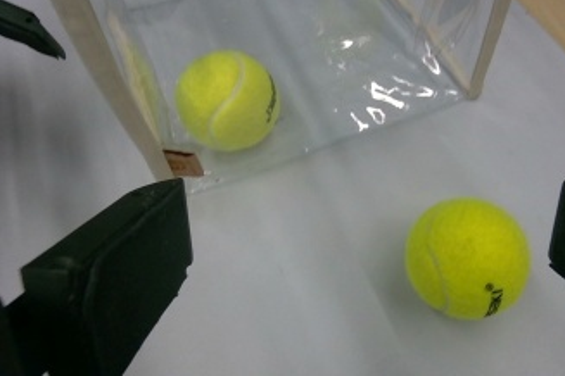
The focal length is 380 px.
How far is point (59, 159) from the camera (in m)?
0.266
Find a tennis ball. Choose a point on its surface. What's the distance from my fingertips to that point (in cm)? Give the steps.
Where the fingertips would meet: at (367, 190), depth ≈ 11.2 cm
Tennis ball: at (467, 250), depth ≈ 18.2 cm
Ahead = object depth − fingertip depth = 18.2 − 11.2 = 7.0 cm
Right of the fingertips ≈ 5.4 cm
Down from the fingertips ≈ 3.4 cm
Total distance = √(ahead² + right² + down²) = √(7.0² + 5.4² + 3.4²) = 9.5 cm
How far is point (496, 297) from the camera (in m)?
0.182
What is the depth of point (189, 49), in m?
0.319
